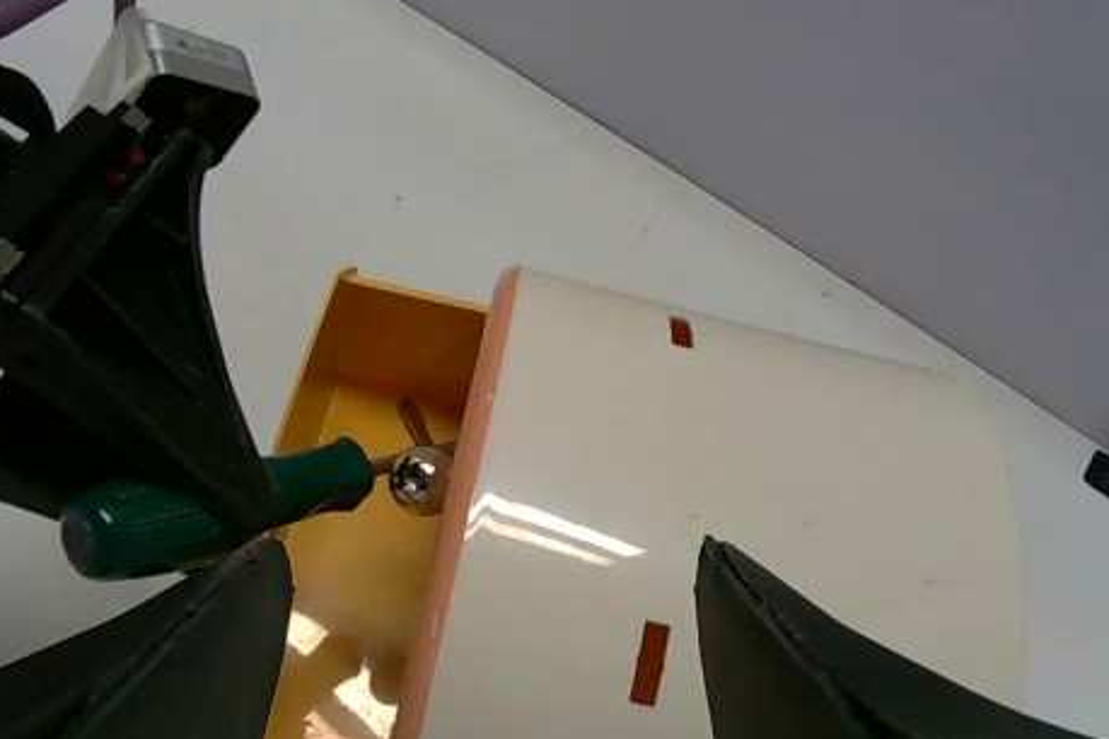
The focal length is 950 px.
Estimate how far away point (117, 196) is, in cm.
24.7
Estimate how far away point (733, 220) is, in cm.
68.8
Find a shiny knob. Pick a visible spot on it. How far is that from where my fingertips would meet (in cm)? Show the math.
Where the fingertips would meet: at (492, 564), depth: about 14.9 cm
Shiny knob: at (421, 474), depth: about 30.2 cm
Ahead = object depth - fingertip depth = 30.2 - 14.9 = 15.3 cm
Right of the fingertips: about -2.9 cm
Down from the fingertips: about -1.2 cm
Total distance = sqrt(ahead^2 + right^2 + down^2) = sqrt(15.3^2 + (-2.9)^2 + (-1.2)^2) = 15.6 cm
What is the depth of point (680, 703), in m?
0.253
